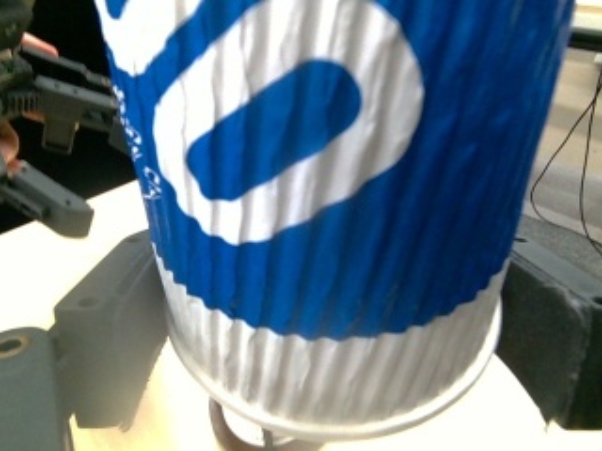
Prompt: Find the depth of the cup seen at (328,188). Write numbers in words.
Response: Five centimetres

Prompt: Find the depth of pixel (61,220). Write numbers in words.
Response: Nineteen centimetres

Prompt: Find the depth of pixel (185,423). Write numbers in words.
Response: Thirty-four centimetres

Prompt: Find the depth of pixel (443,389). Write numbers in words.
Response: Seven centimetres

Prompt: Find the depth of pixel (427,344). Write numbers in words.
Response: Six centimetres

Prompt: Find the depth of pixel (582,87). Write numbers in words.
Response: One hundred twenty-nine centimetres

Prompt: Estimate the camera's range to pixel (475,237). Write numbers in words.
Response: Six centimetres

